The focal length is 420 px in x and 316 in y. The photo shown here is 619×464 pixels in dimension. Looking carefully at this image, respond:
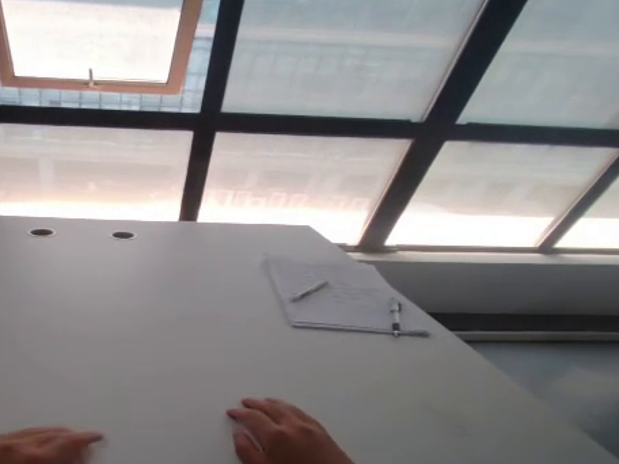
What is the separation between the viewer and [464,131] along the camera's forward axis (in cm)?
203.3

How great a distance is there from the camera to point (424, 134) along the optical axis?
6.552 feet

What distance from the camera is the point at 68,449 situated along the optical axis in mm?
280

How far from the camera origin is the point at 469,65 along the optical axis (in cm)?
187.7

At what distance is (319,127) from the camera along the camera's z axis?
1802 millimetres

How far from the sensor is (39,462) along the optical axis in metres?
0.252

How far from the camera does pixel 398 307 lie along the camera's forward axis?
845 millimetres
